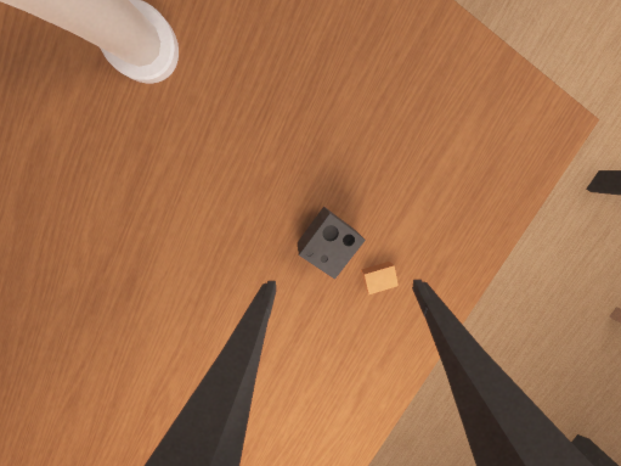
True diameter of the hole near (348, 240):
0.7in
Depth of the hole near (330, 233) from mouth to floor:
0.5in
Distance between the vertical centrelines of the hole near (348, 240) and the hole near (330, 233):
1.2in
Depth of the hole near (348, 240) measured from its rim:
0.9in
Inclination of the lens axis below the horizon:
76 deg
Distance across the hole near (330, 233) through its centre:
0.9in
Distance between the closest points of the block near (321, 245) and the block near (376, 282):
2.2in
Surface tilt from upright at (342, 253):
90 deg
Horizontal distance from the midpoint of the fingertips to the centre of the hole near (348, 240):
2.7in
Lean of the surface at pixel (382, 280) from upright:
90 deg
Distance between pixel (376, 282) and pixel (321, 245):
5.5in
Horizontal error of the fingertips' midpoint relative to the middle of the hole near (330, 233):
1.6in
